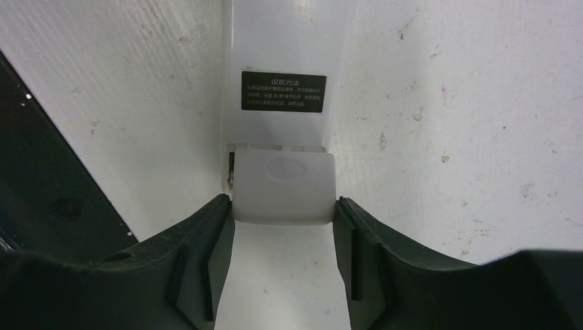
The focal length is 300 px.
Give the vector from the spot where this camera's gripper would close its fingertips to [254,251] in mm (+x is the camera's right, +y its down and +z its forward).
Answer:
(-20, 39, 46)

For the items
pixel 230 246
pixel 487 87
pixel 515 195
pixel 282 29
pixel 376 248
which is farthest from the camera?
pixel 515 195

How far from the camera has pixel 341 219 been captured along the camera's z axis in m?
0.130

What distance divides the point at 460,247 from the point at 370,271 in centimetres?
17.4

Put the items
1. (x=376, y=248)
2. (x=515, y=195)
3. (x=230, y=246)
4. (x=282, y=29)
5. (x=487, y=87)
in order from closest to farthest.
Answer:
1. (x=376, y=248)
2. (x=282, y=29)
3. (x=230, y=246)
4. (x=487, y=87)
5. (x=515, y=195)

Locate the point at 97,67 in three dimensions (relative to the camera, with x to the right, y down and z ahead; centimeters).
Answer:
(-8.7, -4.4, 13.3)

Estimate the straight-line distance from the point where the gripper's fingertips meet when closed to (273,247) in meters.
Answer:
0.060

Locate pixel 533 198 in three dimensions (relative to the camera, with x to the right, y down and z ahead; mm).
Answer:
(173, 24, 209)

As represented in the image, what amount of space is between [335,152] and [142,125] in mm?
103

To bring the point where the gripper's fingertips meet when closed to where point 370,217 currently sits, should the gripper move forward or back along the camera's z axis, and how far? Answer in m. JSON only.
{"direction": "back", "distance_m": 0.039}

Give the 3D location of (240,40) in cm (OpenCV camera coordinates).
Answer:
(-2.0, -5.0, 12.1)

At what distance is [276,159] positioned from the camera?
142 millimetres

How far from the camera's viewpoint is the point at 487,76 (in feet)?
0.531

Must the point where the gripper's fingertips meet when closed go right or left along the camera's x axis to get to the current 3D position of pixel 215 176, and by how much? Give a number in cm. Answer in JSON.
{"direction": "left", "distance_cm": 3.8}

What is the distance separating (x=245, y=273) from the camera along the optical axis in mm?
203

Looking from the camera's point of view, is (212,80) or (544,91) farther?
(544,91)

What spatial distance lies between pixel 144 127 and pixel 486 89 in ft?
0.607

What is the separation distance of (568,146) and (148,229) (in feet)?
0.890

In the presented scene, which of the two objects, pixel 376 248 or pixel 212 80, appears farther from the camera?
pixel 212 80

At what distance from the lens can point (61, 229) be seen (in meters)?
0.168

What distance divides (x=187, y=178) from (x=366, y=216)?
0.101 m

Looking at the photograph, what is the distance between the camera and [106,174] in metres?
0.157

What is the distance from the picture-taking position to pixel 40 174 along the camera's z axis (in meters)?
0.152

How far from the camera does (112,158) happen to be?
0.154 m

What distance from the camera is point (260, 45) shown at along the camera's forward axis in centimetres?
12.2

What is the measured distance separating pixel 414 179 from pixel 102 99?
17.7 centimetres
